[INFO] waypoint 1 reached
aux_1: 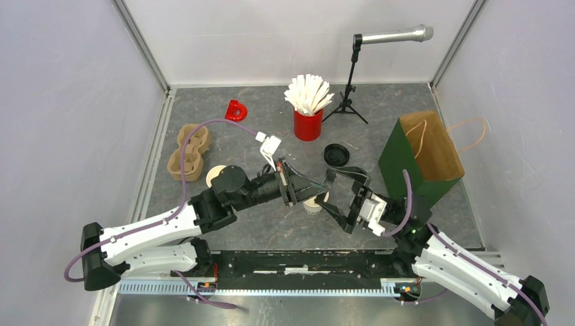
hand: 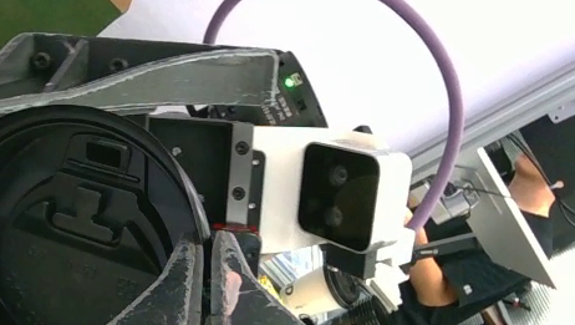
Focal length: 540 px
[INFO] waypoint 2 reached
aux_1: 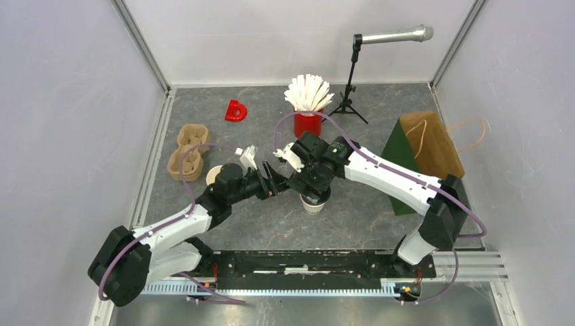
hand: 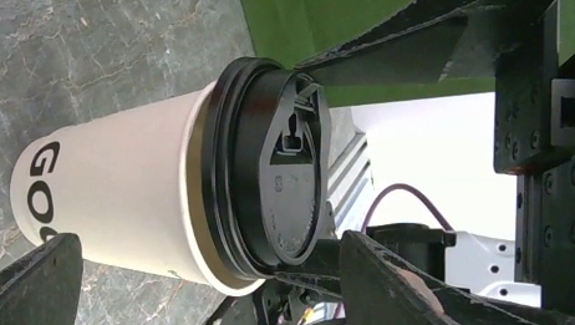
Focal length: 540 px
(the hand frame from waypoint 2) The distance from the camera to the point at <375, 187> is 0.842 m.
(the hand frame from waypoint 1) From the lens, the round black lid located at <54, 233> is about 0.161 m away.
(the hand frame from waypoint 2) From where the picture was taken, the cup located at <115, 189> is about 0.201 m away.
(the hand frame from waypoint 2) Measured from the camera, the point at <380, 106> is 0.788 m away.
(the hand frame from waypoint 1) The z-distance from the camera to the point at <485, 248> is 1.162 m.
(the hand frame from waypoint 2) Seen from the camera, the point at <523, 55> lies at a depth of 0.194 m.
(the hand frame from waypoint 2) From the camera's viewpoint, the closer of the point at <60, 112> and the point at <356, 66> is the point at <356, 66>.
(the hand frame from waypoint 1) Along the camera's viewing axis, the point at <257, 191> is 0.240 m out.
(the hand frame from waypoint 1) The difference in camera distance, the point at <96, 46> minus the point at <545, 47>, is -0.508 m.
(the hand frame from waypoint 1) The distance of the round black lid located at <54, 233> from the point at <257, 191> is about 0.099 m.
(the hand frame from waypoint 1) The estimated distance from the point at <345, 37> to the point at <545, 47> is 0.245 m.
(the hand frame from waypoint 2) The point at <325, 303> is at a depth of 0.595 m.
